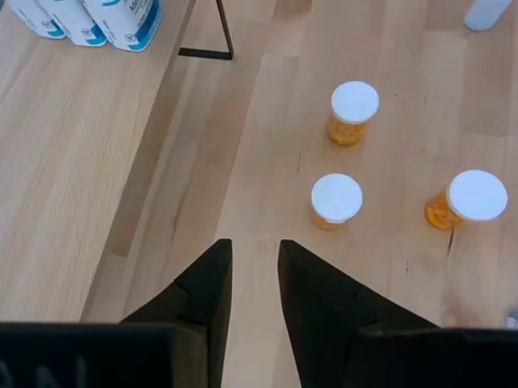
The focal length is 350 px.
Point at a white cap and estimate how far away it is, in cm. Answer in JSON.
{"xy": [337, 193], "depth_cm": 32.0}
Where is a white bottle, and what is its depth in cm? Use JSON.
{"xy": [126, 17], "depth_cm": 26.8}
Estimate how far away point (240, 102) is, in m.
0.440
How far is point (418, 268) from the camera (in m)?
0.349
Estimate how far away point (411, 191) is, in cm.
37.2
